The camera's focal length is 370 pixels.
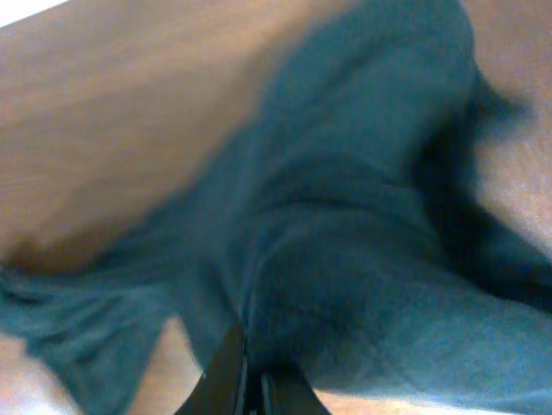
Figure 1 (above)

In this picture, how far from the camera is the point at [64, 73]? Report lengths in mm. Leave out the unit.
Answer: 467
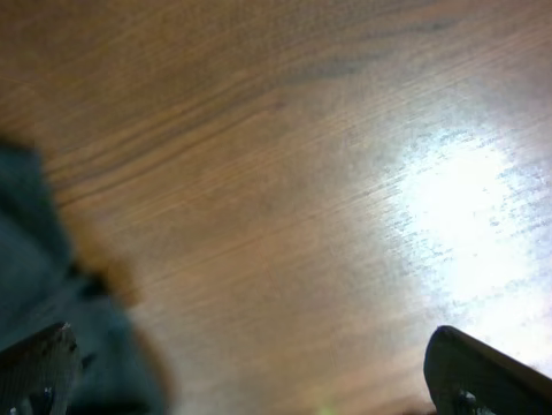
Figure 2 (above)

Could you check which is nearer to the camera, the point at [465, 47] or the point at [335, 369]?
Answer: point at [465, 47]
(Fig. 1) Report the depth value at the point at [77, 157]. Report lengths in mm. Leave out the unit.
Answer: 448
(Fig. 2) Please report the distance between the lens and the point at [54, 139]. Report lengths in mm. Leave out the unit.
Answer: 205
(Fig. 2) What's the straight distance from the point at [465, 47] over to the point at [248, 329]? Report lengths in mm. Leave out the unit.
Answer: 230
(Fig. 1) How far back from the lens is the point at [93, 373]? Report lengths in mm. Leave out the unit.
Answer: 410
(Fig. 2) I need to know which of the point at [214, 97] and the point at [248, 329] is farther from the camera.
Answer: point at [248, 329]
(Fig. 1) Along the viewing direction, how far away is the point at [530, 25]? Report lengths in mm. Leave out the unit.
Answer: 332
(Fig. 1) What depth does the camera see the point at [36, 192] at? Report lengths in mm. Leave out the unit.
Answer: 461
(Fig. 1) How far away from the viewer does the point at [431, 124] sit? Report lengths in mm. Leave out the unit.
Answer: 335
